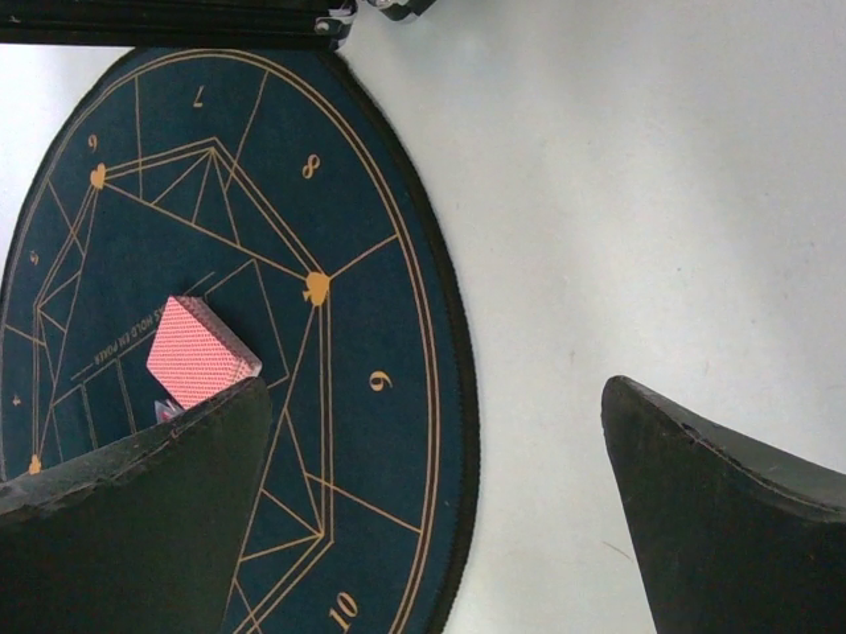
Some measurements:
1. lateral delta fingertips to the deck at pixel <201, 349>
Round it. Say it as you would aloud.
Left by sixteen centimetres.
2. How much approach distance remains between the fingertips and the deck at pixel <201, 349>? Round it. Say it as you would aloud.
Sixteen centimetres.
